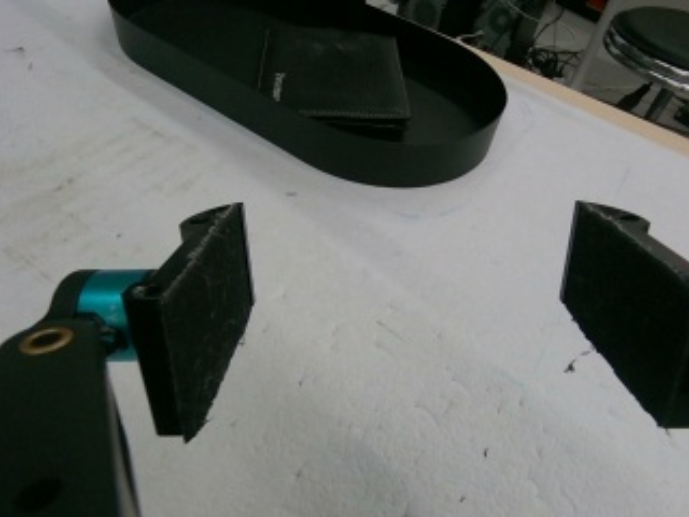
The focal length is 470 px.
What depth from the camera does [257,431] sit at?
165 mm

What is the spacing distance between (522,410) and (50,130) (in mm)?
278

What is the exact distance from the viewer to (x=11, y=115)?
0.883ft

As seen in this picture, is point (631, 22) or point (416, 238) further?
point (631, 22)

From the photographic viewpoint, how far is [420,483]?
6.21 inches

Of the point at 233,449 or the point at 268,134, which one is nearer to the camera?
the point at 233,449

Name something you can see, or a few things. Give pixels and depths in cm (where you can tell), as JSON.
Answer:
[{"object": "dark wallet", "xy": [334, 74], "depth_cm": 30.7}, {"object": "black oval tray", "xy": [431, 138]}]

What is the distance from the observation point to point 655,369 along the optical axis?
8.1 cm

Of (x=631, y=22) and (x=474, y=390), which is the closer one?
(x=474, y=390)

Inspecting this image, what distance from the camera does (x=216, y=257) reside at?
94 mm

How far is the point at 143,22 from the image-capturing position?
357 millimetres

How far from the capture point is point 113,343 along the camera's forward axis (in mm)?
82

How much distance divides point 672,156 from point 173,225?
333mm

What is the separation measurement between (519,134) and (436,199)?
104mm

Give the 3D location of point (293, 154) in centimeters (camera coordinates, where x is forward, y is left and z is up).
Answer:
(27.0, 2.8, 6.0)

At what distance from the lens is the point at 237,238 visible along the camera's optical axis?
107 mm

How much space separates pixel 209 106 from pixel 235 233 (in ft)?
0.708

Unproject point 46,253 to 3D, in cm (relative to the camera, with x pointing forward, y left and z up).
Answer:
(20.7, 12.8, 0.2)
